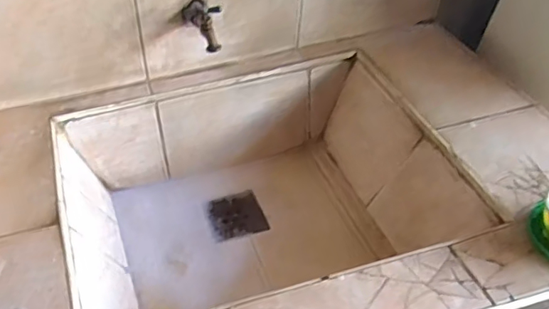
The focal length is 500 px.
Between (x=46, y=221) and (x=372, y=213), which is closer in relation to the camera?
(x=46, y=221)

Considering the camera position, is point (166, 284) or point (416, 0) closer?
point (166, 284)

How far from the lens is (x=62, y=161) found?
82.1 cm

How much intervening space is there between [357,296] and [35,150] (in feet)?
1.84

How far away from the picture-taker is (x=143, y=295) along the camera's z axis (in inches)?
31.23

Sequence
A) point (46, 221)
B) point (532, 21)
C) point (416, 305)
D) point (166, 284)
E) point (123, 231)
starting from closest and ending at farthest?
1. point (416, 305)
2. point (46, 221)
3. point (166, 284)
4. point (123, 231)
5. point (532, 21)

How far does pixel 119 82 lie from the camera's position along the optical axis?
0.94m

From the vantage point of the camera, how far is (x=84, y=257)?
0.68 meters

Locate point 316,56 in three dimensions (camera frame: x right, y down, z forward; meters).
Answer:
(0.079, -0.196, 1.059)

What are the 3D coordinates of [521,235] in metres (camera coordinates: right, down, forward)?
(0.325, 0.111, 0.714)

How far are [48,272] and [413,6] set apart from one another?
86.6 cm

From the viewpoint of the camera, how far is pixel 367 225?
937 millimetres

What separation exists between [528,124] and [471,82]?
0.13 m

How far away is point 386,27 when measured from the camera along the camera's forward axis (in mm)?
1092

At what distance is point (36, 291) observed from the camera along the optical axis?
0.60 meters

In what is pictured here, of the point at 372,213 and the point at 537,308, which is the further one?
the point at 372,213

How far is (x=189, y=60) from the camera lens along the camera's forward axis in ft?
3.18

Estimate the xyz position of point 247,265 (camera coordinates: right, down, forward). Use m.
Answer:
(-0.049, 0.193, 0.857)

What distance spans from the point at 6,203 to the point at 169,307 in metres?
0.30

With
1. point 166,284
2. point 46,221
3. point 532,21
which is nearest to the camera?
point 46,221

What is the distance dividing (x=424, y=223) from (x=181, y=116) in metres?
0.48

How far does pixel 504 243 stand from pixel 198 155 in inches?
22.09

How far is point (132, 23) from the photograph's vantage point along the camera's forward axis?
0.87 meters
